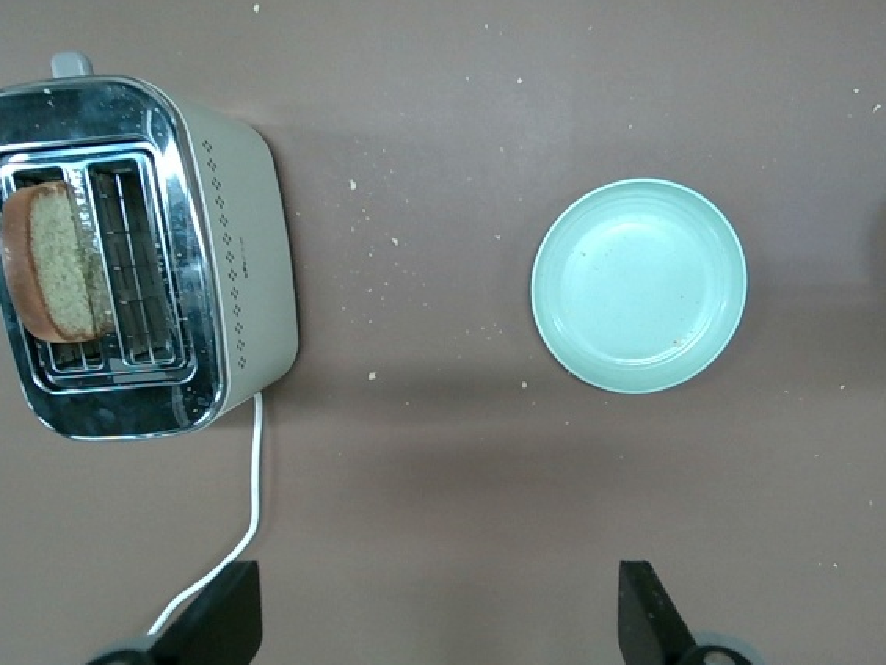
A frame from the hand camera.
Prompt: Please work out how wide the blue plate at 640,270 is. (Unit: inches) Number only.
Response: 7.8

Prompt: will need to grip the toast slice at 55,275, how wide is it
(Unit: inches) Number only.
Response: 2.3

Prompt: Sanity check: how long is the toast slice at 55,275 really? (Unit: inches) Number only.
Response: 4.0

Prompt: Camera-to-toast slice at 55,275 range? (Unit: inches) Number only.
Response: 15.0

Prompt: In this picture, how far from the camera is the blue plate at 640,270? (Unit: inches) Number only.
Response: 22.6

